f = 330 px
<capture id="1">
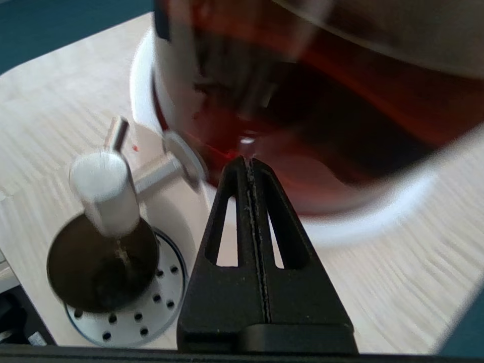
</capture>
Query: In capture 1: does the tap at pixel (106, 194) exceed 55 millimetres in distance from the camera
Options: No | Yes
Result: Yes
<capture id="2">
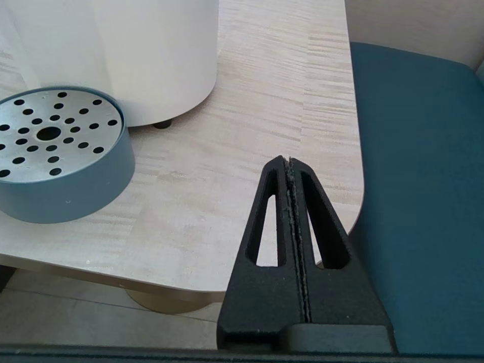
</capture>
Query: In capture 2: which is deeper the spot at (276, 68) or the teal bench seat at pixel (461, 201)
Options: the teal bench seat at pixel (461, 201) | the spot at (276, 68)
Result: the teal bench seat at pixel (461, 201)
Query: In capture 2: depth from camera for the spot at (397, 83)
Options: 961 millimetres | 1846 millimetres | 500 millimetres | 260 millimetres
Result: 961 millimetres
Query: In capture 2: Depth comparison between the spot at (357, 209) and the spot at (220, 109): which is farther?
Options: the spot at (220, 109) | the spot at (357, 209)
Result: the spot at (220, 109)
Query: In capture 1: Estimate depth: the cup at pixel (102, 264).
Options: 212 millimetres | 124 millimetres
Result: 212 millimetres
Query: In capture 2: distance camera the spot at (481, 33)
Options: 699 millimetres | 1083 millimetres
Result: 1083 millimetres
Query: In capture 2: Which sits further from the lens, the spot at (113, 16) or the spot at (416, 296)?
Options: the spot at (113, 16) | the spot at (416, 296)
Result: the spot at (416, 296)
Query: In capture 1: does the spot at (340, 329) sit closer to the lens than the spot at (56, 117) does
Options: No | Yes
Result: Yes
